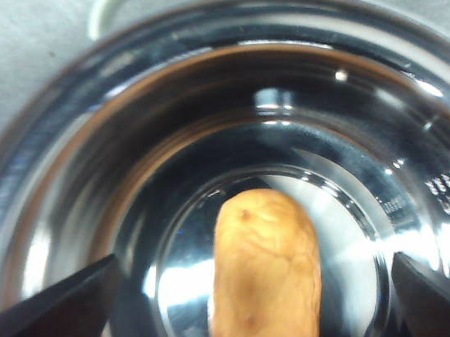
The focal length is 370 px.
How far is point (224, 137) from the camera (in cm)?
20.5
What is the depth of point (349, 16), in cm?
14.2
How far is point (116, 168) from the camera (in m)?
0.175
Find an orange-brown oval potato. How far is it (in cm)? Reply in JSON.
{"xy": [264, 325], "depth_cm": 14.9}
